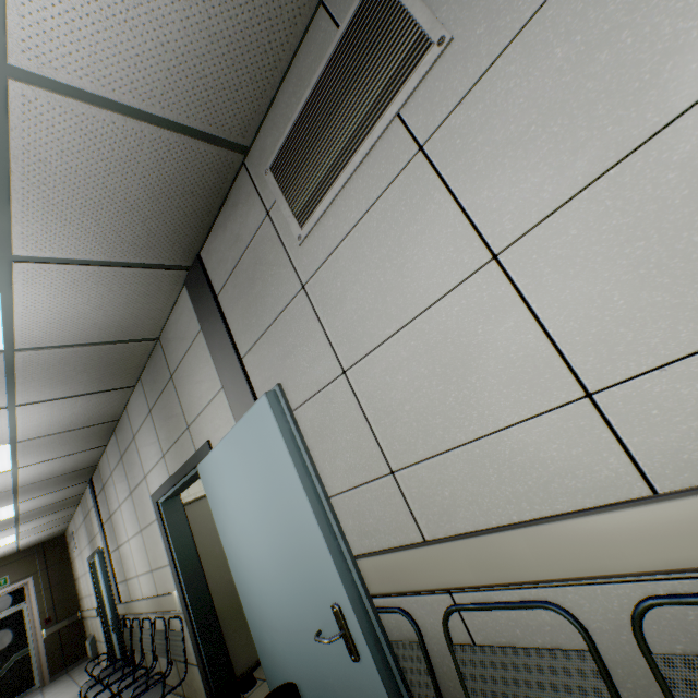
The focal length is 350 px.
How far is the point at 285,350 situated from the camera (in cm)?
192

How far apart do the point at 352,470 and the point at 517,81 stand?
1.57m

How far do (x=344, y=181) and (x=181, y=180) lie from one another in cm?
101

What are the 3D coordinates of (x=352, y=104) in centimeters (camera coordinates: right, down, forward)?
(2, -98, 140)

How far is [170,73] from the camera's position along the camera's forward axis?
145 centimetres

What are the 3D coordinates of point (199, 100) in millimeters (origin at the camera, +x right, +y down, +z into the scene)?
(-681, -1128, 1586)

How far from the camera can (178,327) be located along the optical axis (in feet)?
9.48

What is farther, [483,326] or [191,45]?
[191,45]

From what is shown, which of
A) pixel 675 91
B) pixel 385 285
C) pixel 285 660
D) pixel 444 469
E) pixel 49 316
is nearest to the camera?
pixel 675 91

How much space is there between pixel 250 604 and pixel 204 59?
3011mm

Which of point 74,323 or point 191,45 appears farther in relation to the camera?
point 74,323

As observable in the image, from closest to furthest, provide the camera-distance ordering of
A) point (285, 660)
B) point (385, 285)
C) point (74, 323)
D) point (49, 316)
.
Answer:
point (385, 285), point (285, 660), point (49, 316), point (74, 323)

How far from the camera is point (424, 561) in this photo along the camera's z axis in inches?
53.9

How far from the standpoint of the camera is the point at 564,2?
92cm

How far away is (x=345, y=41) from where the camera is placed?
139 centimetres

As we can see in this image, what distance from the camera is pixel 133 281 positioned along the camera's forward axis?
241 cm

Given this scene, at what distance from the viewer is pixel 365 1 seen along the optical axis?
4.28 feet

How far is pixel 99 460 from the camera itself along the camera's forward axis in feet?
18.5

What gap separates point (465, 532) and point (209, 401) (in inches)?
80.0

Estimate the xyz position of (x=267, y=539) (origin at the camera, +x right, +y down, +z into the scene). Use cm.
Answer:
(-45, 105, 193)

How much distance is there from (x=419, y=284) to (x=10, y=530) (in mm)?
9923

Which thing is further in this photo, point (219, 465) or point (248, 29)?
point (219, 465)

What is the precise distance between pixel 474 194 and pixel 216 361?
1.95 meters
